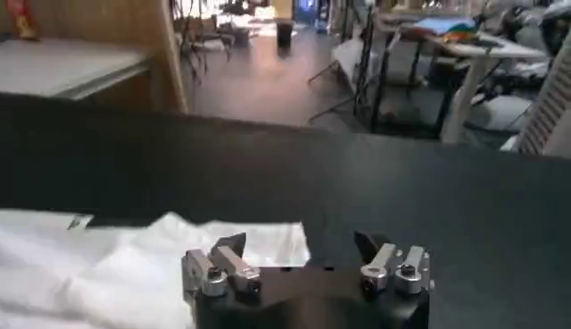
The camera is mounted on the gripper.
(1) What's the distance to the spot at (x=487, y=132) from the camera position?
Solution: Approximately 96.5 inches.
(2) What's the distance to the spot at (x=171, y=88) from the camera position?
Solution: Approximately 44.4 inches.
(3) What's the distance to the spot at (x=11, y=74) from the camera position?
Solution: Approximately 32.7 inches.
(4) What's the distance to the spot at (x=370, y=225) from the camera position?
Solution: Approximately 14.4 inches.
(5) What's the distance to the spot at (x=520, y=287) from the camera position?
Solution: Approximately 11.6 inches.
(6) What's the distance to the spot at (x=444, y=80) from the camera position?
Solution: Approximately 144.0 inches.
